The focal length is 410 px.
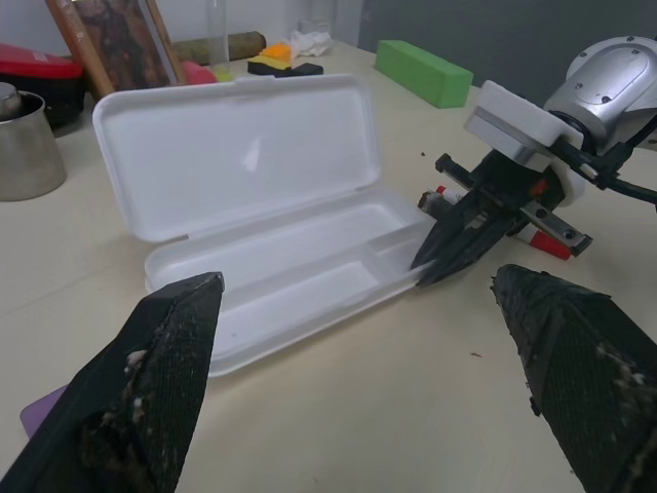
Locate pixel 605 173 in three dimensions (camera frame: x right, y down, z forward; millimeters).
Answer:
(145, -41, 214)

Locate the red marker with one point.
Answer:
[544, 240]

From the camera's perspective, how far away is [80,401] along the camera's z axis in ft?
0.19

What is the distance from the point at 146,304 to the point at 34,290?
10.26 inches

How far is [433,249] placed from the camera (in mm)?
282

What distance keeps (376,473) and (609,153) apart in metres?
0.21

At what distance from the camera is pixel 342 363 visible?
0.24m

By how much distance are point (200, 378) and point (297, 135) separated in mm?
265

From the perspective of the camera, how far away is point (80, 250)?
310 mm

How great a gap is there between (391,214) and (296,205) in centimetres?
8.8

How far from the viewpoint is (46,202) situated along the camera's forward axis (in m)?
0.36

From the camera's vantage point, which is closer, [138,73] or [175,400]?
[175,400]

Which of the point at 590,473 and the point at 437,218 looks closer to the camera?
the point at 590,473

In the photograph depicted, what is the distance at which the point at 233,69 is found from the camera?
0.71m

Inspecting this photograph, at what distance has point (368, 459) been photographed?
202 millimetres

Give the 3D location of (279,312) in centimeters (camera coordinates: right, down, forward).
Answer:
(-3.2, 4.1, 26.6)

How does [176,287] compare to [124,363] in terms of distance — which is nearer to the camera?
[124,363]

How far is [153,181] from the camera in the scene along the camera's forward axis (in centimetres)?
27.0
